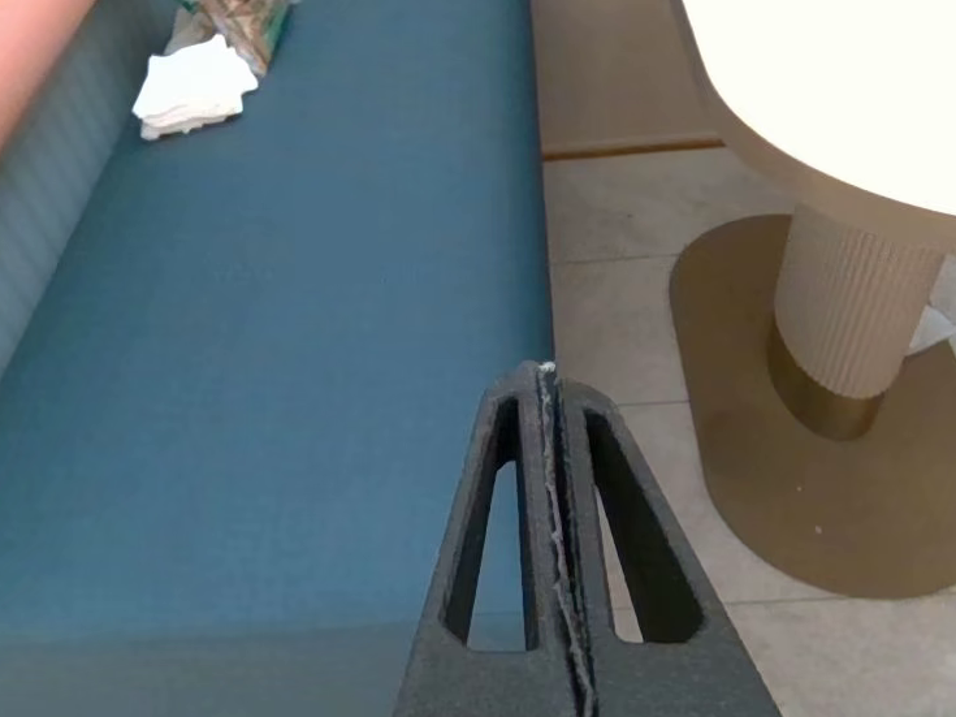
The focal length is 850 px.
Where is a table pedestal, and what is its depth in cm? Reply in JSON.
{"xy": [857, 475], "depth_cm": 113.4}
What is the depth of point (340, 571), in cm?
61.6
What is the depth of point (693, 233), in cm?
148.6
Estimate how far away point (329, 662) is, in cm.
64.0
